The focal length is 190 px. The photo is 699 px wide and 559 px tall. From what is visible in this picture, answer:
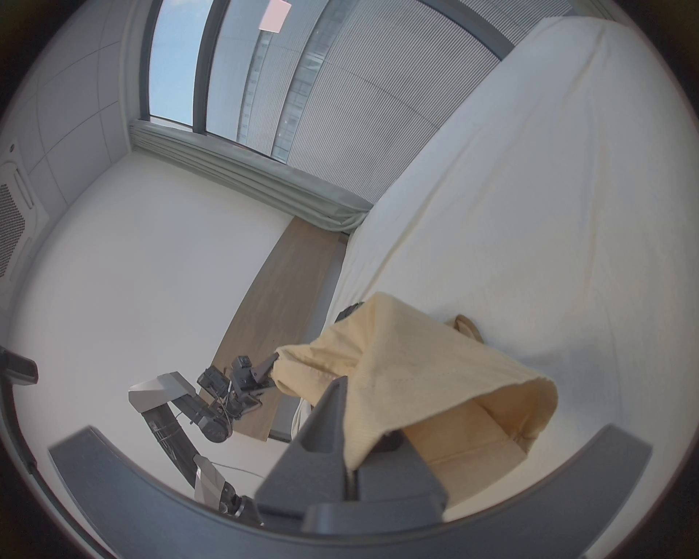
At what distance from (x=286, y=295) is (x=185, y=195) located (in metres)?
1.19

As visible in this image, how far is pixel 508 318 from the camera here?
0.708ft

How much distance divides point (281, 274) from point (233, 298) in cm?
32.6

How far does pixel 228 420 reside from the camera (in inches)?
12.57

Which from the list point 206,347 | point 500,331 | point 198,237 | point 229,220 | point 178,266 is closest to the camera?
point 500,331

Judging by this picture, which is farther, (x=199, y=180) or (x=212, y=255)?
(x=199, y=180)

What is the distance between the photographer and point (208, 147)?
3.274 ft

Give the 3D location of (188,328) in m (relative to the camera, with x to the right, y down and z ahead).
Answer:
(-0.865, 0.259, 0.808)

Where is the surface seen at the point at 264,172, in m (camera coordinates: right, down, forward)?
(-0.582, -0.744, 1.132)

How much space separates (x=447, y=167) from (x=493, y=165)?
0.726ft

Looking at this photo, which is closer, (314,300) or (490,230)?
(490,230)

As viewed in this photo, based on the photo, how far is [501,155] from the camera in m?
0.32

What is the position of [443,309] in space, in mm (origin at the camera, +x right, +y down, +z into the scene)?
(186, 57, 345)

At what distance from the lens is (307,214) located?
1320mm

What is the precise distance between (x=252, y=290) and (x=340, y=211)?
0.80 metres

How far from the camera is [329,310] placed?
1.07 metres

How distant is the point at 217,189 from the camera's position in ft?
4.13

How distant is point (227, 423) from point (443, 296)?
55.0 cm

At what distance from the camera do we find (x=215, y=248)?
106.8 cm

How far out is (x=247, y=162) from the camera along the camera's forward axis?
108.5 centimetres

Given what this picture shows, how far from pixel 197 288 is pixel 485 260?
1294mm

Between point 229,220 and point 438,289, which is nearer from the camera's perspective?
point 438,289

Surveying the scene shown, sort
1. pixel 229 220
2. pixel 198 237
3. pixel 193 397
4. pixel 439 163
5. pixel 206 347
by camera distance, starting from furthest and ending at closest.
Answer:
pixel 229 220 > pixel 198 237 > pixel 206 347 > pixel 439 163 > pixel 193 397
